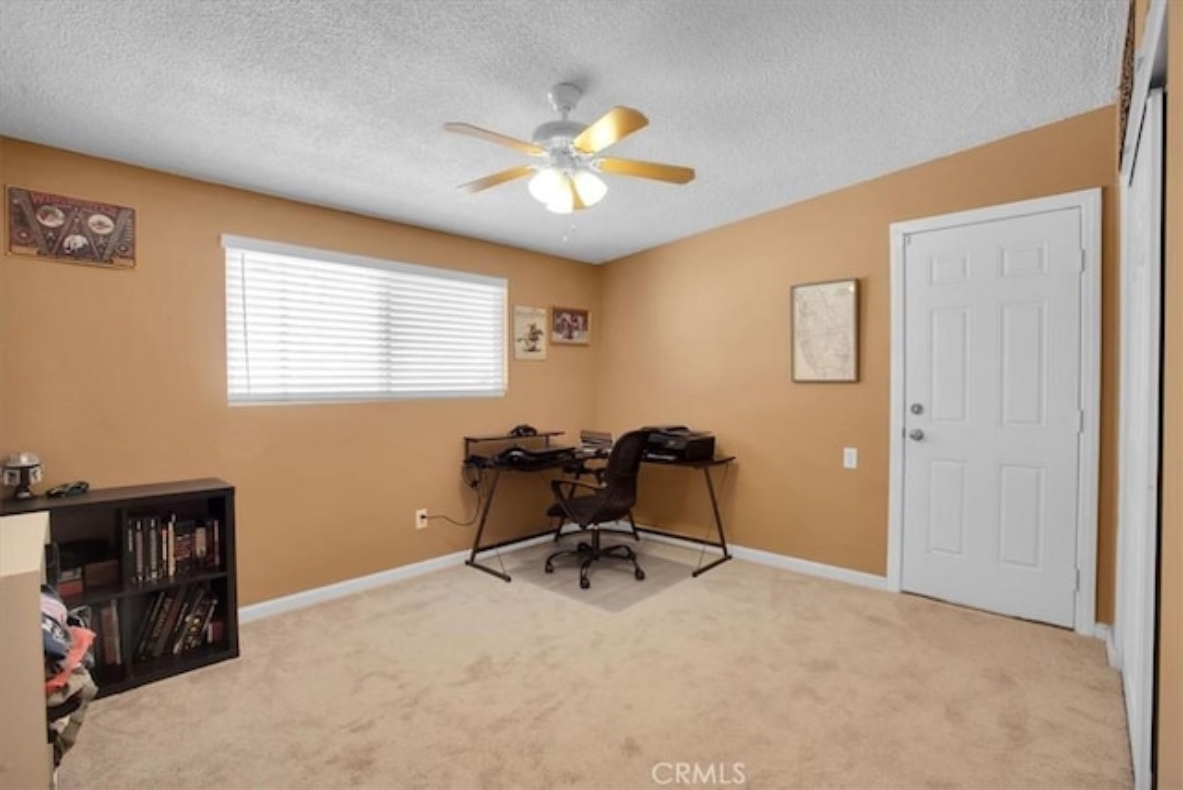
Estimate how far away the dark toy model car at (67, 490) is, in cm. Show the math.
Opposite edges: (44, 493), (90, 486)
True size ≈ 19.5 cm
Size in pixels = √((90 - 44)² + (493 - 486)²) = 47 px
Focal length ≈ 560 px
Distance = focal length · true size / size in pixels = 560 · 19.5 / 47 = 232.3 cm
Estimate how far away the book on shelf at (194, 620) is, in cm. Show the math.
Opposite edges: (202, 587), (181, 653)
True size ≈ 31.2 cm
Size in pixels = √((202 - 181)² + (653 - 587)²) = 69 px
Distance = focal length · true size / size in pixels = 560 · 31.2 / 69 = 253.2 cm
